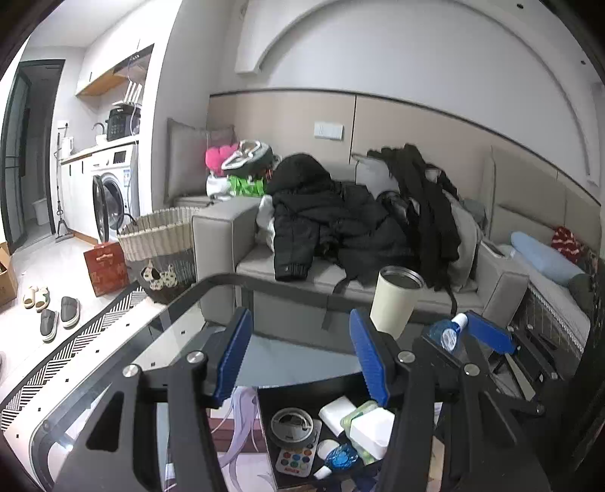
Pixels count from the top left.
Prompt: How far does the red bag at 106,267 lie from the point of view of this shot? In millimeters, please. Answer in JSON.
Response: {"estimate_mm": 972}

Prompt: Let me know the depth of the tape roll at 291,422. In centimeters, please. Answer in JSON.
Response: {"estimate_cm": 21.9}

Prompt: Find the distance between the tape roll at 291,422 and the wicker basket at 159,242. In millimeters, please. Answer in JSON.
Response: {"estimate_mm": 955}

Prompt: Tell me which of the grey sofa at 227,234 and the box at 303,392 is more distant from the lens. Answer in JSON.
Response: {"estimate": "grey sofa"}

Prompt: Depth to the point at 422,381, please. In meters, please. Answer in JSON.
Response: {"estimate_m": 0.060}

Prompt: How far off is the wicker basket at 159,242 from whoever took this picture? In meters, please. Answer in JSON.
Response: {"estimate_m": 0.902}

